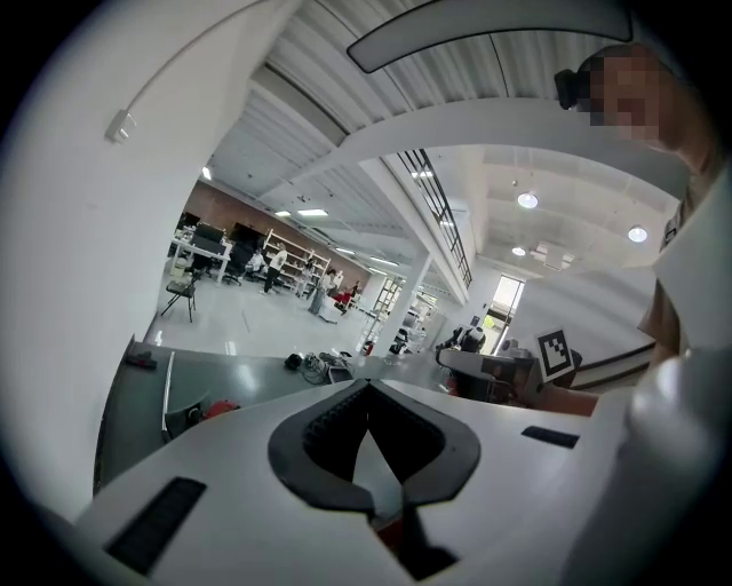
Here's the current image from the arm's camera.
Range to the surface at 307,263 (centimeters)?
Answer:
Approximately 613.3 centimeters.
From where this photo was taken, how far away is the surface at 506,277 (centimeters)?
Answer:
665.4 centimeters from the camera.
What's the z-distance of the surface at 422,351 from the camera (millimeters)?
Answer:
Around 5728 millimeters.
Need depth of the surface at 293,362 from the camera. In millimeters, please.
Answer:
Around 1869 millimeters.
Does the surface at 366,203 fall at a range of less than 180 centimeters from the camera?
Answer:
no
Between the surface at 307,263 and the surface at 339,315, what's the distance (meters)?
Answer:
About 2.274 meters.
